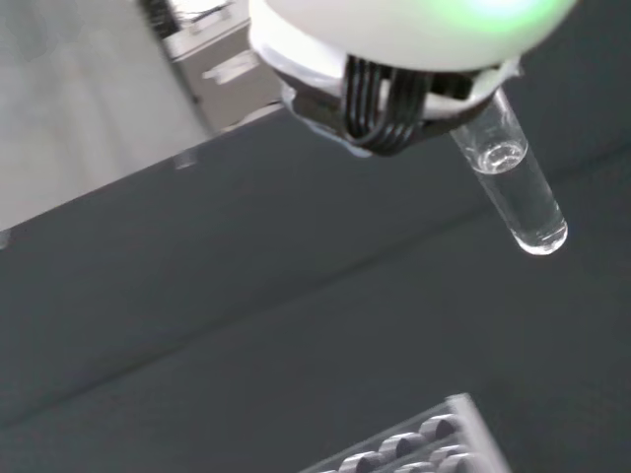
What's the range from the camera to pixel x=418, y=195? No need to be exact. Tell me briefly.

Maybe 0.58 m.

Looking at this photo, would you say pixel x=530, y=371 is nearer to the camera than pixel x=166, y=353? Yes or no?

Yes.

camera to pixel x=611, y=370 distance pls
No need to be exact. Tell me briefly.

Estimated at 0.40 m.

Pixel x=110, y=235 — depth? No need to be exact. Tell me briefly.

Approximately 0.69 m.

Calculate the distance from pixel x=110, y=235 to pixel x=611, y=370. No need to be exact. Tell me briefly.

About 0.53 m, straight-line.

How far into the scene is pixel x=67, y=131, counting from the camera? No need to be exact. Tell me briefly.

Looks like 1.31 m.

